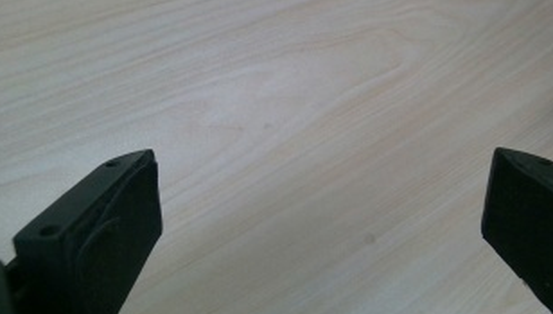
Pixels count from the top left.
What's the depth to the spot at (293, 307)?
Options: 30.4 cm | 19.9 cm | 13.1 cm
19.9 cm
Report the point-to-point distance between the spot at (153, 104) and the spot at (516, 289).
Options: 24.0 cm | 11.7 cm
24.0 cm
Could you estimate how far the spot at (198, 88) is from the camera?
Options: 20.4 cm | 38.8 cm
20.4 cm
distance camera the spot at (329, 0)
Options: 23.4 cm | 50.1 cm
23.4 cm
Could you estimate how far the spot at (516, 289) is from the camera?
Options: 54.2 cm | 81.6 cm | 36.0 cm | 23.9 cm
23.9 cm
Which is farther from the spot the photo was taken from, the spot at (358, 115) or the spot at (153, 104)?
Options: the spot at (153, 104) | the spot at (358, 115)
the spot at (358, 115)
